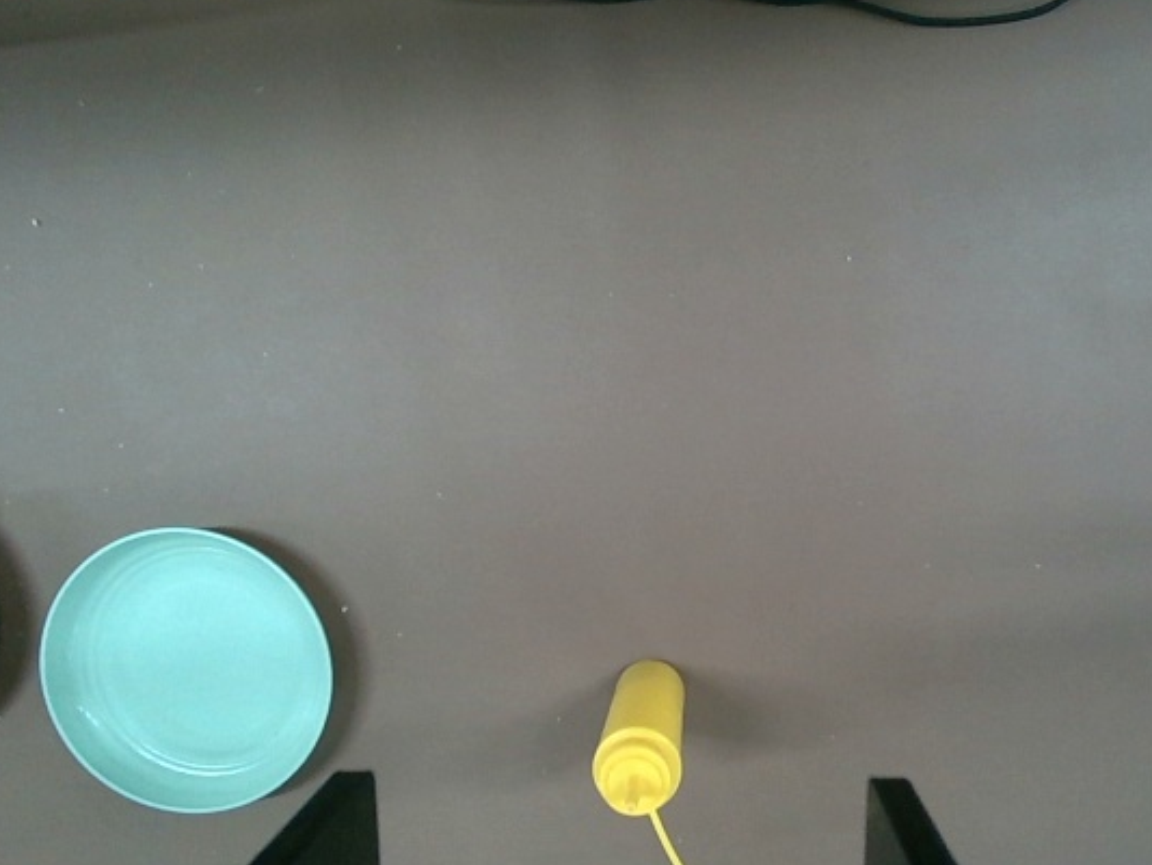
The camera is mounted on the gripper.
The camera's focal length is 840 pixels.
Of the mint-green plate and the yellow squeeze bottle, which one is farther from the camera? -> The mint-green plate
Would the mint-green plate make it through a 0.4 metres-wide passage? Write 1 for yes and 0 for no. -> 1
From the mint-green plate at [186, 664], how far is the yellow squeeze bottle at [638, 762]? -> 0.357 metres
